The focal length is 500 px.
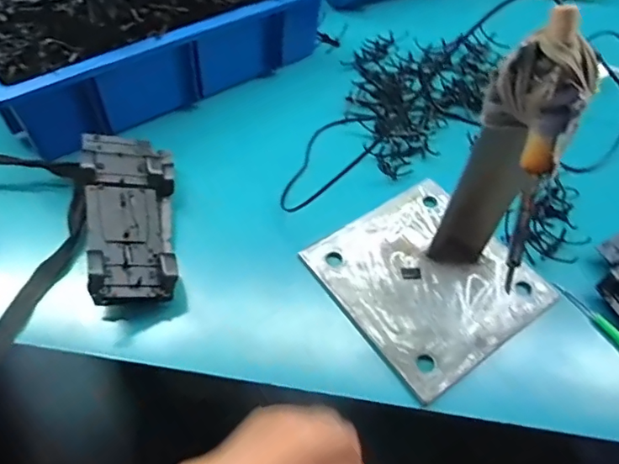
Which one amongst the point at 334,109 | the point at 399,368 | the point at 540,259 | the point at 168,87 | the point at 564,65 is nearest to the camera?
the point at 564,65

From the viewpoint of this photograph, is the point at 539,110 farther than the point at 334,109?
No

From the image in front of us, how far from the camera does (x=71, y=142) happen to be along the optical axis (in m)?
0.588

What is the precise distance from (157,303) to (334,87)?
0.383 meters

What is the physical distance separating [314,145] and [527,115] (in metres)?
0.314

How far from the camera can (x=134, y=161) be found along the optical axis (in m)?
0.547

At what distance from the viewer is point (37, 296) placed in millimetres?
495

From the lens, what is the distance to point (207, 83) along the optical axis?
658 millimetres

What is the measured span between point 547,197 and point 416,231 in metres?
0.170

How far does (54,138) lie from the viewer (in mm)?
575

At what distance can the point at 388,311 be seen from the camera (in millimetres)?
504

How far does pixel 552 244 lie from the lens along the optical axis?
0.566 meters

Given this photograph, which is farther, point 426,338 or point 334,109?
point 334,109

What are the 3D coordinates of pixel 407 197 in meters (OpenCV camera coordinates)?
(0.114, -0.041, 0.588)

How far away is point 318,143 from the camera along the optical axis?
0.648 meters

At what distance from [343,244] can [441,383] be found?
0.566 ft

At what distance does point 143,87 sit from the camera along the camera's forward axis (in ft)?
1.956

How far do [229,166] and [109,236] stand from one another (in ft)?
0.800

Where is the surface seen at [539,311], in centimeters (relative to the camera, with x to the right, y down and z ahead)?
(23.2, 8.0, 51.0)

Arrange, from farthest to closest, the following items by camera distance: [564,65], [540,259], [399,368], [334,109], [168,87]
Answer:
[334,109] > [168,87] > [540,259] > [399,368] > [564,65]

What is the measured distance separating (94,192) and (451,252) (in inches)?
14.90

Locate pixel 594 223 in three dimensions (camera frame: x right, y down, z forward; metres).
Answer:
(0.423, -0.013, 0.749)
